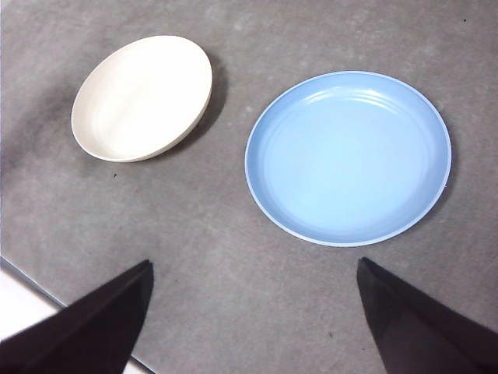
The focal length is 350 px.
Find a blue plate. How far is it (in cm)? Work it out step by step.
Location: (348, 152)
Edges: (245, 158), (450, 158)
Span in pixels = 450 - 245 = 205 px
True span ≈ 19.7 cm
Distance = focal length * true span / span in pixels = 350 * 19.7 / 205 = 33.6 cm
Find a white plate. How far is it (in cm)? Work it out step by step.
Location: (144, 97)
Edges: (78, 142), (207, 56)
Span in pixels = sqrt((207 - 78)^2 + (142 - 56)^2) = 155 px
True span ≈ 19.4 cm
Distance = focal length * true span / span in pixels = 350 * 19.4 / 155 = 43.8 cm
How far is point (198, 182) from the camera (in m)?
0.41
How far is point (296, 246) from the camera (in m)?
0.35
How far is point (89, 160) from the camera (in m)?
0.47
